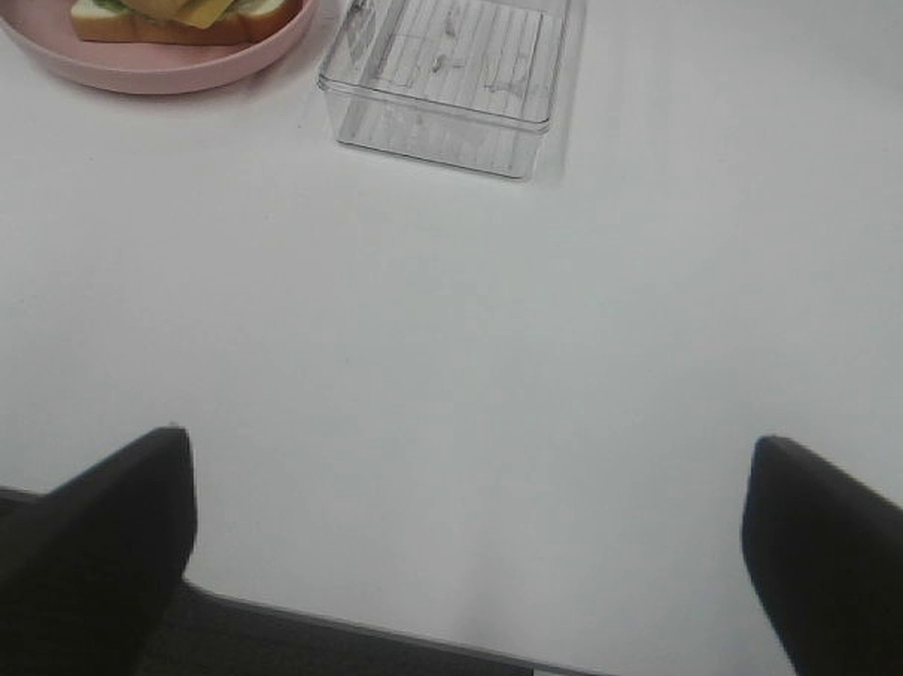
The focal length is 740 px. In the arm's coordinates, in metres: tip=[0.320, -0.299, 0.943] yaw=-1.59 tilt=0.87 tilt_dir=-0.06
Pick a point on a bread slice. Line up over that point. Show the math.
Bread slice: pixel (265, 6)
Spot straight below the gripper: (437, 618)
Offset right in the picture ≈ -0.117 m
Offset up in the picture ≈ 0.359 m
Picture right, in the arm's axes = (cos(yaw), sin(yaw)) = (cos(-1.59), sin(-1.59)) = (-0.019, -1.000)
Picture up, in the arm's axes = (-sin(yaw), cos(yaw)) = (1.000, -0.019)
Move = offset right × picture right + offset up × picture up = -0.117 × (-0.019, -1.000) + 0.359 × (1.000, -0.019) = (0.361, 0.110) m
Target = tip + move = (0.320, -0.299) + (0.361, 0.110) = (0.681, -0.189) m
Distance to move = √(0.361² + 0.110²) = 0.377 m
Lined up to begin with (within 0.02 m)? 0.377 ≥ 0.02, so no
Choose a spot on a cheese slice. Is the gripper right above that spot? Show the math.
Cheese slice: pixel (210, 5)
Spot straight below the gripper: (437, 618)
Offset right in the picture ≈ -0.148 m
Offset up in the picture ≈ 0.348 m
Picture right, in the arm's axes = (cos(yaw), sin(yaw)) = (cos(-1.59), sin(-1.59)) = (-0.019, -1.000)
Picture up, in the arm's axes = (-sin(yaw), cos(yaw)) = (1.000, -0.019)
Move = offset right × picture right + offset up × picture up = -0.148 × (-0.019, -1.000) + 0.348 × (1.000, -0.019) = (0.351, 0.141) m
Target = tip + move = (0.320, -0.299) + (0.351, 0.141) = (0.671, -0.158) m
Distance to move = √(0.351² + 0.141²) = 0.378 m
Lined up (within 0.02 m)? 0.378 ≥ 0.02, so no
